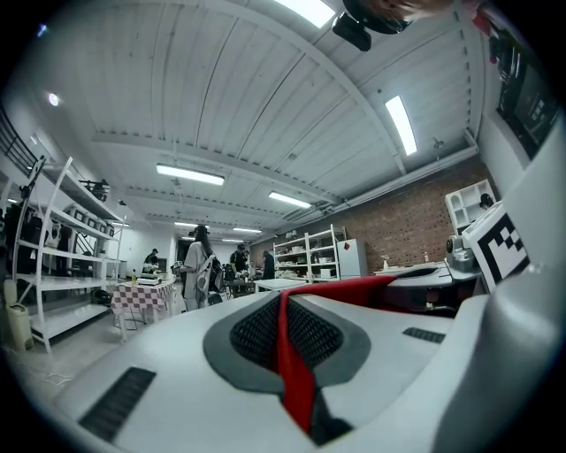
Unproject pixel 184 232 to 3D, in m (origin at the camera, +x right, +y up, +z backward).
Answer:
(-4.546, -0.345, -5.355)

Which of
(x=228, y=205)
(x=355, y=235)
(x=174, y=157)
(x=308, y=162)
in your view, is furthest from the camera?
(x=228, y=205)

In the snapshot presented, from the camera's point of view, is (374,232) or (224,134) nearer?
(224,134)

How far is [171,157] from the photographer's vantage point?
1979mm

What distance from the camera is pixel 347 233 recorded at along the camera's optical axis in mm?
3909

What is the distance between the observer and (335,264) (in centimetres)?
340.2

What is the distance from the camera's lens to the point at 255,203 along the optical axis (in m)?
4.316

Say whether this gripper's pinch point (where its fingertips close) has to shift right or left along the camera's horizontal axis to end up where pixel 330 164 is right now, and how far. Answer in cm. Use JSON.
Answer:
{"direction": "right", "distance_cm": 104.3}

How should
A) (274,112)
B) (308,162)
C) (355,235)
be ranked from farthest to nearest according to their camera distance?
(355,235) > (308,162) > (274,112)

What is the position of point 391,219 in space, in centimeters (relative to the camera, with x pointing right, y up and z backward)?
(281.3, 12.9, -287.1)

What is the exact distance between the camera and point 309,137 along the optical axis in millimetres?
2021

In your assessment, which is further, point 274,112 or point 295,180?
point 295,180

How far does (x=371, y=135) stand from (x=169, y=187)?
4.795m

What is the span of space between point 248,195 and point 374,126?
3399 millimetres

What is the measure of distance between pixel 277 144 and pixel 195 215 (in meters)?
4.323

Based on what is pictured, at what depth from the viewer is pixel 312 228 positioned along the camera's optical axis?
5098 millimetres

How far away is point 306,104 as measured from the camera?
1.456m

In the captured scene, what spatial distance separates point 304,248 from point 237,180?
11.187 feet

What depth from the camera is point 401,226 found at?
2.657 meters

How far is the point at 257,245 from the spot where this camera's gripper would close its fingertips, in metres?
7.006

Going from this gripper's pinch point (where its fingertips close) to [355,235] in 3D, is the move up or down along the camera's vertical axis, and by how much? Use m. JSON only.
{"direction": "down", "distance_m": 0.274}

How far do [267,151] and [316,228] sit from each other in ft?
11.312

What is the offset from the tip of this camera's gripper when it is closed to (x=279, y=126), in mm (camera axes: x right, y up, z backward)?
(-60, 1590, -1676)

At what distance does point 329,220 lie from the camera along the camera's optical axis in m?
4.520

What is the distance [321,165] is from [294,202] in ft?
3.797

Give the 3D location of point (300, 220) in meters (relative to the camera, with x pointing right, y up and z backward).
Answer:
(0.716, 0.165, -5.283)

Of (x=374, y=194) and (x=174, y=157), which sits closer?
(x=174, y=157)
